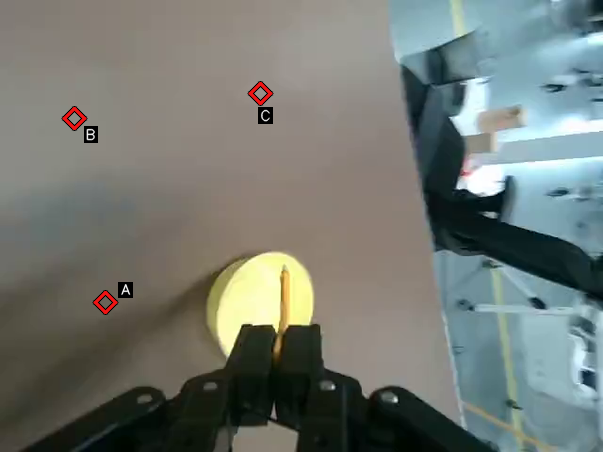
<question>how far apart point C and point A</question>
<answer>about 26.3 centimetres</answer>
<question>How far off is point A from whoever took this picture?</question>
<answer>about 30.6 centimetres</answer>
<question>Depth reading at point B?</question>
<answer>about 28.8 centimetres</answer>
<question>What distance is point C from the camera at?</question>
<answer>about 40.4 centimetres</answer>
